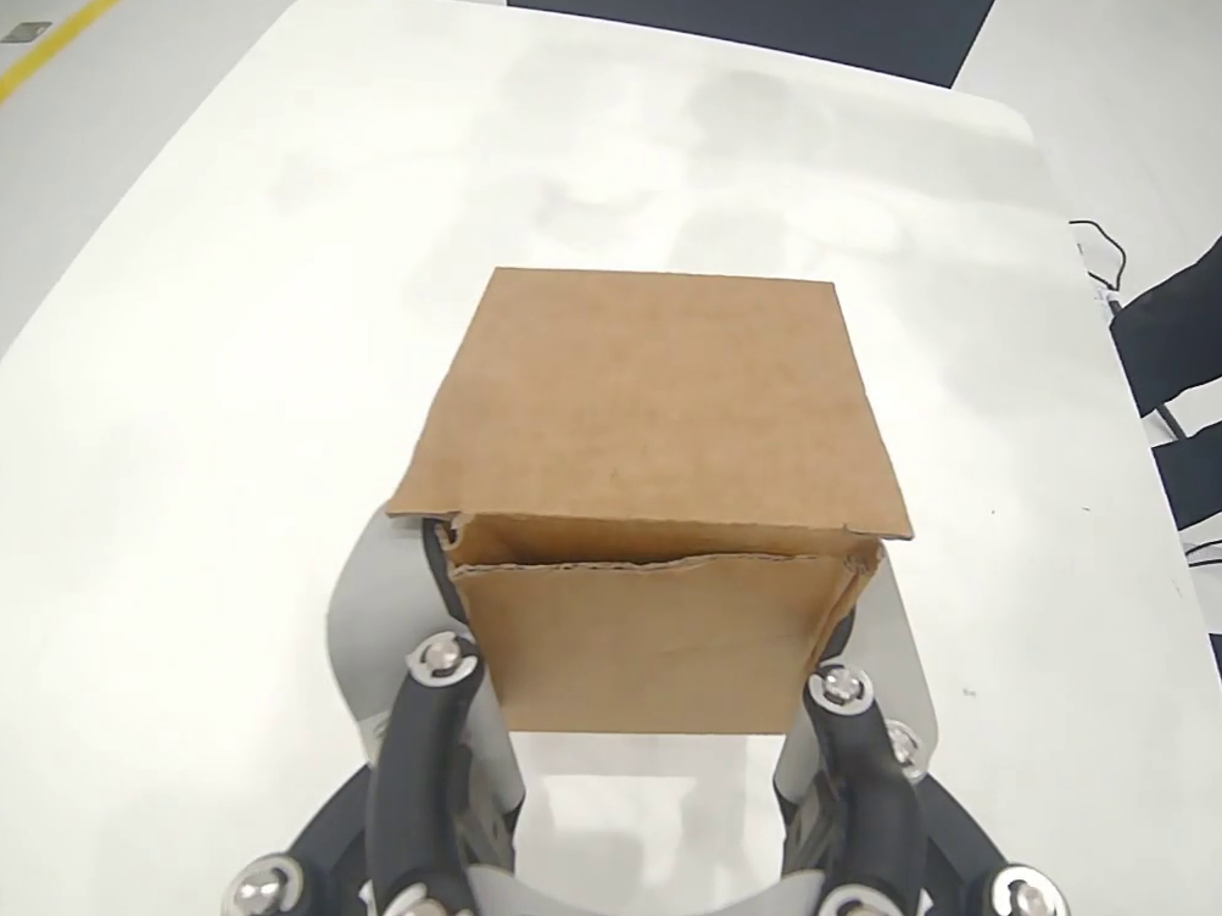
Estimate the carton at (653, 430)'s real width, not how big it looks in the image. Measure in centimetres. A rough figure will do. Leave out the unit.

8

